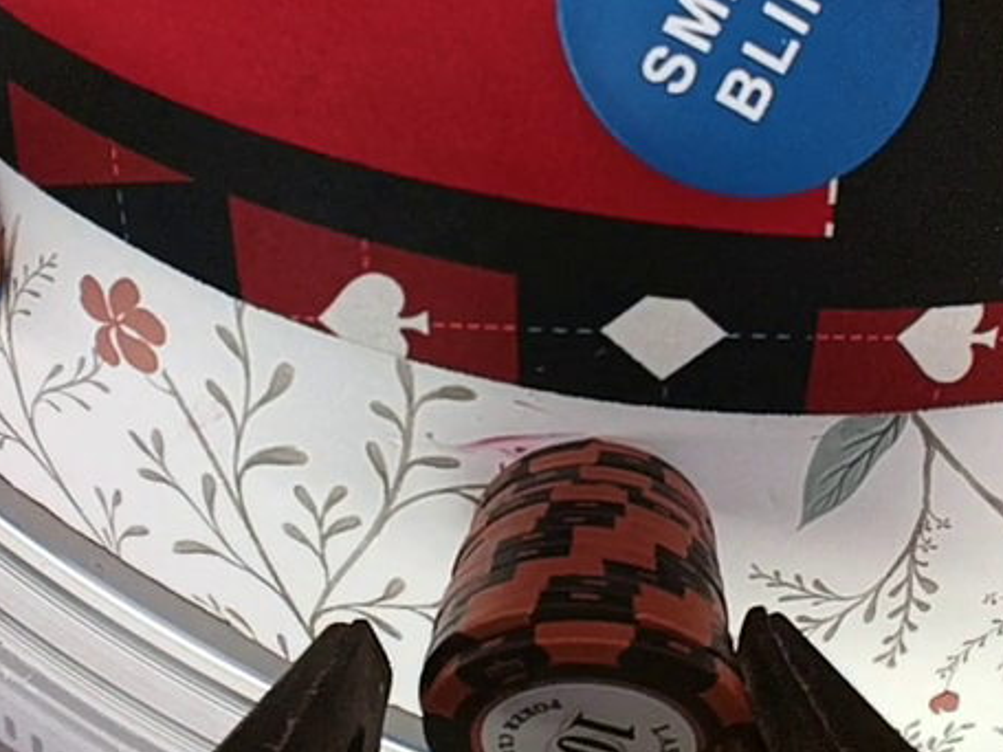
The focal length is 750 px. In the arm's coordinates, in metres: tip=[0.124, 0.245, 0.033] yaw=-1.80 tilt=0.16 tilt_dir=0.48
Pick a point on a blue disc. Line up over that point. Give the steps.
Blue disc: pixel (748, 7)
Spot straight below the gripper: (555, 655)
Gap right in the picture ≈ 0.023 m
Gap up in the picture ≈ 0.082 m
Picture right, in the arm's axes = (cos(yaw), sin(yaw)) = (cos(-1.80), sin(-1.80)) = (-0.227, -0.974)
Picture up, in the arm's axes = (-sin(yaw), cos(yaw)) = (0.974, -0.227)
Move = gap right × picture right + gap up × picture up = 0.023 × (-0.227, -0.974) + 0.082 × (0.974, -0.227) = (0.075, -0.041) m
New position = tip + move = (0.124, 0.245) + (0.075, -0.041) = (0.199, 0.204) m
Length of the move = √(0.075² + (-0.041)²) = 0.085 m
Lined up before the move (within 0.02 m)? 0.085 ≥ 0.02, so no
